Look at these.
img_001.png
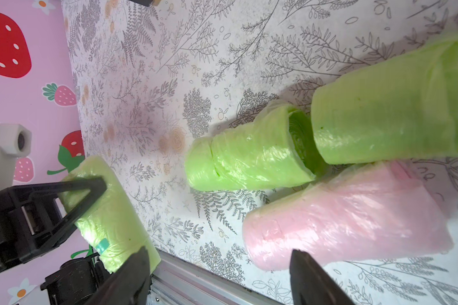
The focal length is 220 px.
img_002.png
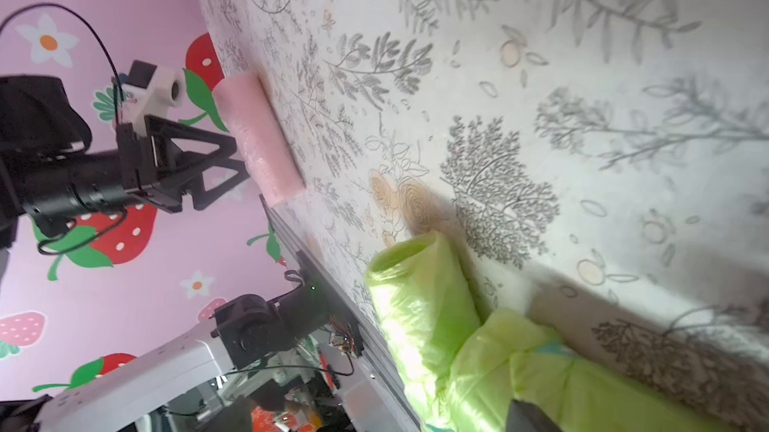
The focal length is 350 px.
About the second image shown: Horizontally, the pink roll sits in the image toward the left.
